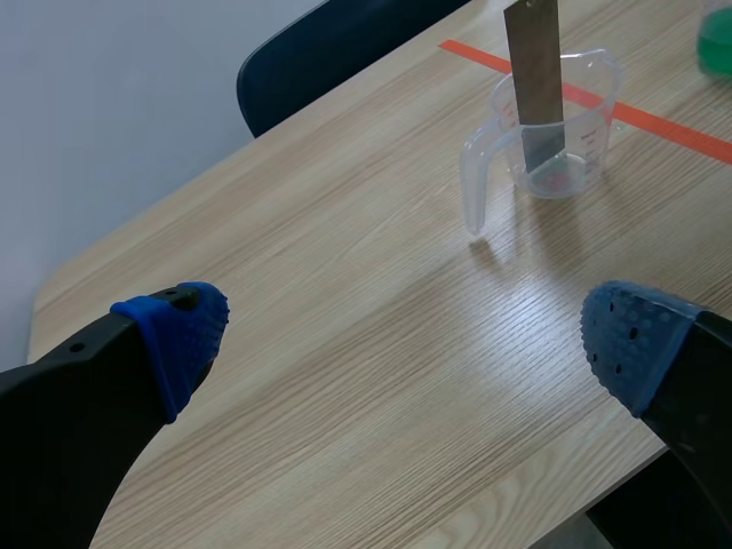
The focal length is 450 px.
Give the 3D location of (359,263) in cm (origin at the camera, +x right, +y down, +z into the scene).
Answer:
(-0.9, -1.9, 41.8)

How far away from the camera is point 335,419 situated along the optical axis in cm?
32.9

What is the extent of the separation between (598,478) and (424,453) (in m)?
0.101

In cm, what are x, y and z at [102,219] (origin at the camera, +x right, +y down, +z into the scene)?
(-42.1, -10.3, 70.1)

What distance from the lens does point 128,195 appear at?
29.67 inches

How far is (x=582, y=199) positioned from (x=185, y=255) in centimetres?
42.5

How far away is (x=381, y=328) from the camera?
0.364 metres

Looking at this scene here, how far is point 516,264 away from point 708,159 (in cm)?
17.2

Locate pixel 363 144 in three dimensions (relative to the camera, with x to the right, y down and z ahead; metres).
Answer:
(-0.008, -0.166, 0.536)

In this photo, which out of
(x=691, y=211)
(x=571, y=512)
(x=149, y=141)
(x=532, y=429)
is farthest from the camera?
(x=149, y=141)

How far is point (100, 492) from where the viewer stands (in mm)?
76

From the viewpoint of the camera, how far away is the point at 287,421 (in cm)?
34.2

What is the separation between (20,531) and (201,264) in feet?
1.531

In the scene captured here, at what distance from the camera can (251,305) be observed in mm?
435

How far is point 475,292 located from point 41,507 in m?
0.317

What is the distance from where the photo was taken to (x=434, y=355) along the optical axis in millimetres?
332

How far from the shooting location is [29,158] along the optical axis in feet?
2.020

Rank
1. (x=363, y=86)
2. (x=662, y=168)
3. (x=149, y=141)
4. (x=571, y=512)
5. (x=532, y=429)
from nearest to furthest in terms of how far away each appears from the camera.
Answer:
(x=571, y=512) < (x=532, y=429) < (x=662, y=168) < (x=363, y=86) < (x=149, y=141)

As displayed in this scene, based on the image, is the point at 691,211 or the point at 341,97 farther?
the point at 341,97

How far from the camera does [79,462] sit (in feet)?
0.235

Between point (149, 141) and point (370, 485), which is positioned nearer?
point (370, 485)

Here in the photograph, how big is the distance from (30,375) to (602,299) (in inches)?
4.04

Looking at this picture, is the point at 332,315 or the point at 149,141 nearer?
the point at 332,315
